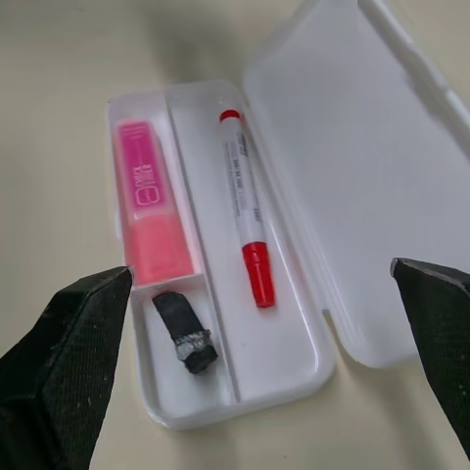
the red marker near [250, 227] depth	8 in
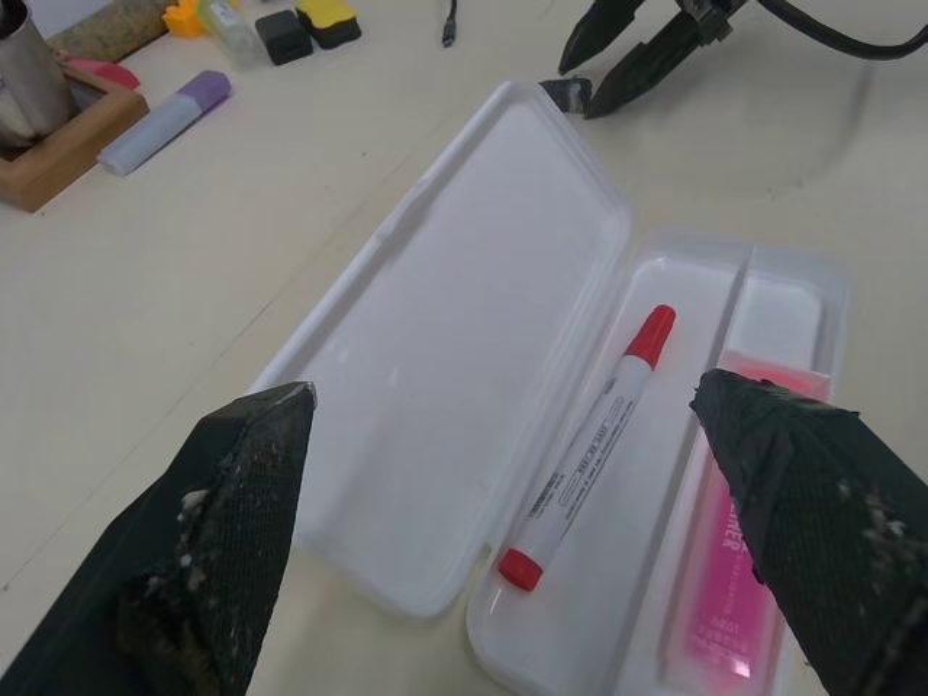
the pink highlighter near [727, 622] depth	6 in
